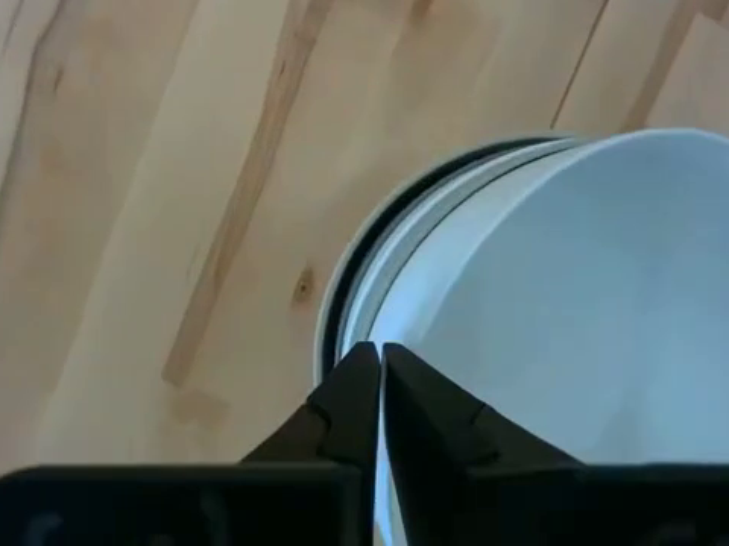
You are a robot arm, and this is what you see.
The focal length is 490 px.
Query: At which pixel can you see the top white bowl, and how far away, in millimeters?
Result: (605, 305), 161 mm
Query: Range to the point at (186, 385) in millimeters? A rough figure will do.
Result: 232 mm
